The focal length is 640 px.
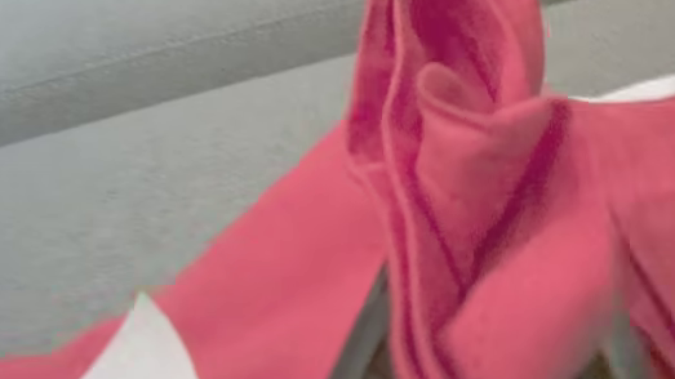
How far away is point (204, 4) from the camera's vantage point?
492 millimetres

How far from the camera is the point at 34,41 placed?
51.4cm

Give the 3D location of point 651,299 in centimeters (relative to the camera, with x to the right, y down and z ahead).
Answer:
(7.0, 2.5, 13.4)

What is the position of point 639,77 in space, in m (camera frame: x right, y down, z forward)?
(0.130, -0.048, 0.255)

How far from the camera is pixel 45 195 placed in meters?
0.303

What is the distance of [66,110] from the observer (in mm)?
498

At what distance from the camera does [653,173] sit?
15.3 centimetres

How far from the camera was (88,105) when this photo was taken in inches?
19.52

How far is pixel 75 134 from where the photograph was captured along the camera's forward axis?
0.351 metres

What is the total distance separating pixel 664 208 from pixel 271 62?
1.222ft

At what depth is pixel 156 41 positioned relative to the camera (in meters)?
0.487

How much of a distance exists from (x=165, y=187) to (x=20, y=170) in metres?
0.094

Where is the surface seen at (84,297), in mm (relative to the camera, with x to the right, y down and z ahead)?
(-84, 36, 238)

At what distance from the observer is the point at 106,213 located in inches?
10.85
